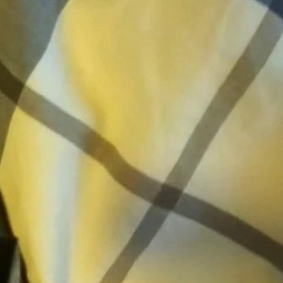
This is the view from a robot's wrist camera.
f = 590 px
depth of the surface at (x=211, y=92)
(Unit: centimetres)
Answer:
23.6 cm.
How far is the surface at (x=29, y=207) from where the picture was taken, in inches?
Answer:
9.6 in.
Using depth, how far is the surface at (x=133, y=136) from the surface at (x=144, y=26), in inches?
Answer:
1.7 in.
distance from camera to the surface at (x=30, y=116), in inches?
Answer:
9.6 in.
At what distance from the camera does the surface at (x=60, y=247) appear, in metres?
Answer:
0.245 m.
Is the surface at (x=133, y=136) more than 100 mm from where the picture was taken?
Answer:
Yes.
